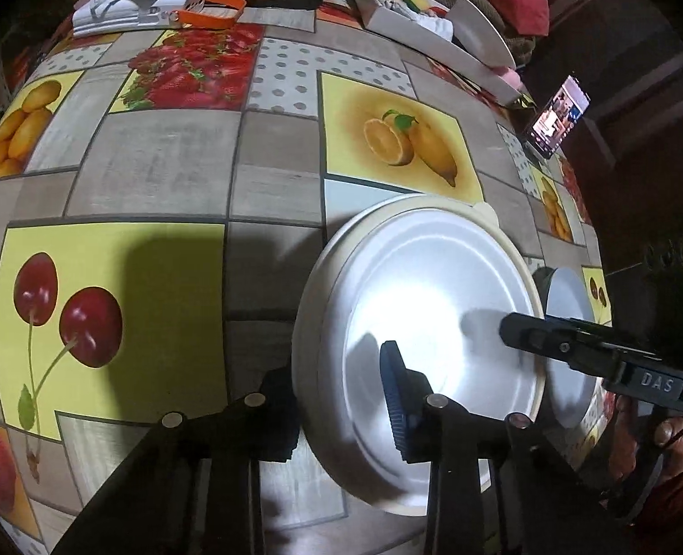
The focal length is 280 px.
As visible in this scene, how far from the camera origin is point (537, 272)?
25.0cm

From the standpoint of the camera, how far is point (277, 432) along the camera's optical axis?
72 mm

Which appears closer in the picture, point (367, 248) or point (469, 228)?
point (367, 248)

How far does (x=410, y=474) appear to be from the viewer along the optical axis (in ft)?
0.30

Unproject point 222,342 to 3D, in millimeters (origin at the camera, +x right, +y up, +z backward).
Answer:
(-56, -31, -121)

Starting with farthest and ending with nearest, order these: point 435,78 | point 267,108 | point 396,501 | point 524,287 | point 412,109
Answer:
1. point 435,78
2. point 412,109
3. point 267,108
4. point 524,287
5. point 396,501

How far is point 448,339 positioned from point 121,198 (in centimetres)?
20.0

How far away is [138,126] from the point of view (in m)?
0.12

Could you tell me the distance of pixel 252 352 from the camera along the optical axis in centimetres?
12.6

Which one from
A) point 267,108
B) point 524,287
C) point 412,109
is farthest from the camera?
point 412,109

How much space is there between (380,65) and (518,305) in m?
0.27

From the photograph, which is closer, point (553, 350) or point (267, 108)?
point (553, 350)

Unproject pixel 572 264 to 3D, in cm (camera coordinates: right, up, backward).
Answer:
(34.1, 2.1, -30.8)

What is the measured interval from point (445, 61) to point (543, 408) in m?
0.46

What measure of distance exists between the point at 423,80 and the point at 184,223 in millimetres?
299

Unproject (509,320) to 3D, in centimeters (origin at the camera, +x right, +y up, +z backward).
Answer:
(9.0, -2.2, -12.9)

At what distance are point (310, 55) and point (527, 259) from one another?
296mm

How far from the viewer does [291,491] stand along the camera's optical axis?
11.3 centimetres

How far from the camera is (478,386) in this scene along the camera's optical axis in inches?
5.48

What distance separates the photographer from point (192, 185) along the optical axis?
5.21 inches

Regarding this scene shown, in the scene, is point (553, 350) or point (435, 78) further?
point (435, 78)

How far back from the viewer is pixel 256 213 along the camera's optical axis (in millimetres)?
144

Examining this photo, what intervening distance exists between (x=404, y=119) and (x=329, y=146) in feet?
0.31
